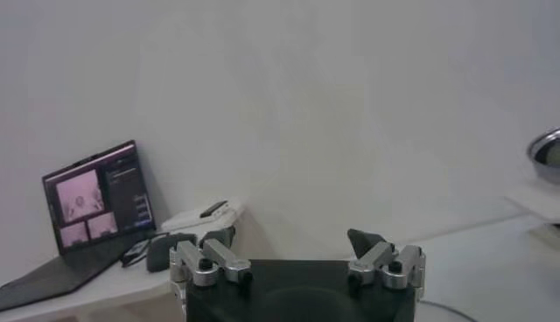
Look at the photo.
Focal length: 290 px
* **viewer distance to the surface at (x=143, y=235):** 0.732 m
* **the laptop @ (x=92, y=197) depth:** 0.829 m
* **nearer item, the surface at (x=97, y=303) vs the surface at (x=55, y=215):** the surface at (x=97, y=303)
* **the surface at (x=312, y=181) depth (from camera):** 0.697 m
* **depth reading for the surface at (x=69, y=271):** 0.639 m
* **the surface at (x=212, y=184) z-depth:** 0.763 m
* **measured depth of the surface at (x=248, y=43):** 0.677 m
